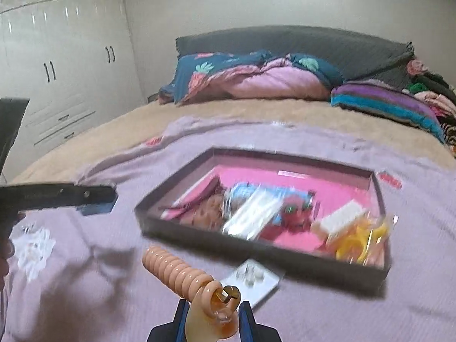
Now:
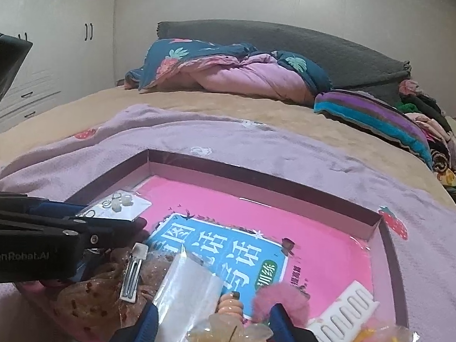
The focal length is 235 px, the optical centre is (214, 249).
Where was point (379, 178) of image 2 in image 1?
[383, 152]
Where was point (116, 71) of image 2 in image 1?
[143, 87]
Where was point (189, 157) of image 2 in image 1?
[241, 150]
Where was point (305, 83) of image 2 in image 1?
[320, 80]
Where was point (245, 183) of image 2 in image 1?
[281, 162]
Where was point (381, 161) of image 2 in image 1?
[389, 139]
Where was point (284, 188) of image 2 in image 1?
[306, 162]
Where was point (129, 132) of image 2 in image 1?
[188, 138]
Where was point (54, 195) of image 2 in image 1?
[149, 181]
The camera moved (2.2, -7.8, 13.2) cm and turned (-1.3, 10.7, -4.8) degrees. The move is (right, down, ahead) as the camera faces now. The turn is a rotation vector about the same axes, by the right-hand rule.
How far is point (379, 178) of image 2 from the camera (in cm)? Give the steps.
Same point in image 1: (383, 152)
Lens distortion: too large to triangulate
Depth ≈ 37.0 cm
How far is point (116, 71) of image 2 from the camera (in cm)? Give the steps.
Same point in image 1: (143, 87)
Lens distortion: too large to triangulate
Depth ≈ 197.7 cm
